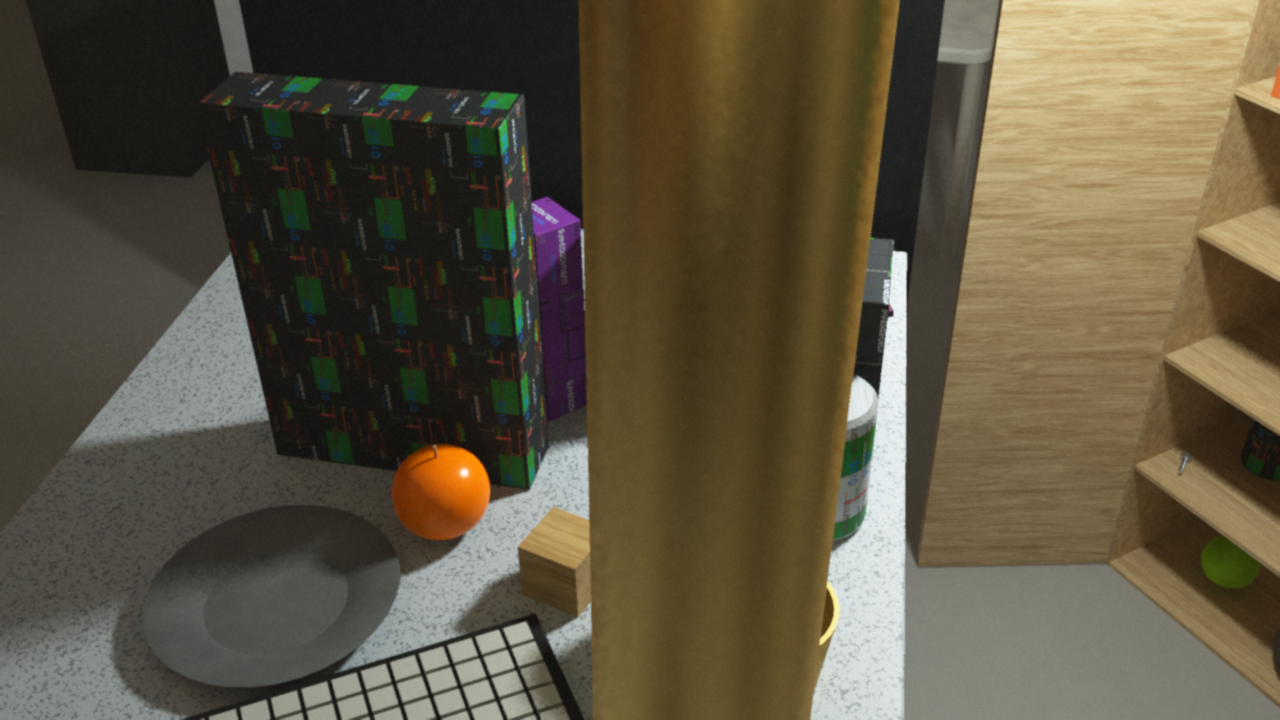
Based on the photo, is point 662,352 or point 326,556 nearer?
point 662,352

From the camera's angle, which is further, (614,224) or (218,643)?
(218,643)

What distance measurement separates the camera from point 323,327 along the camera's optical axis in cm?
95.3

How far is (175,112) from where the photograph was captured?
2938mm

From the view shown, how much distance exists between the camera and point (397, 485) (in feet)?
3.06

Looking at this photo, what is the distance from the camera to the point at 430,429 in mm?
987

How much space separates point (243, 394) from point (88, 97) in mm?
2152

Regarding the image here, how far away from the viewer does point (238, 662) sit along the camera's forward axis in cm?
85.2

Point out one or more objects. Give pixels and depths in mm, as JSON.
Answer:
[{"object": "block", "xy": [557, 562], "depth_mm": 872}]

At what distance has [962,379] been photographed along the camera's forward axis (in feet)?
5.77

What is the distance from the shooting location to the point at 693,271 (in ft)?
1.11

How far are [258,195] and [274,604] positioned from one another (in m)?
0.28

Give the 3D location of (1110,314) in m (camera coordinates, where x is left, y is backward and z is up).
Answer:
(-0.614, -1.700, 0.059)

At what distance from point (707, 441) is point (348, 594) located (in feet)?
1.96

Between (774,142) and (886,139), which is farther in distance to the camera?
(886,139)

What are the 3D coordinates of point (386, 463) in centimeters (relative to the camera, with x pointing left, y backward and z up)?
(19.8, -101.9, -8.1)

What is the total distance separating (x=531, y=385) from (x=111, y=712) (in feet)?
1.17

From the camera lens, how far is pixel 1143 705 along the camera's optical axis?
1747 millimetres
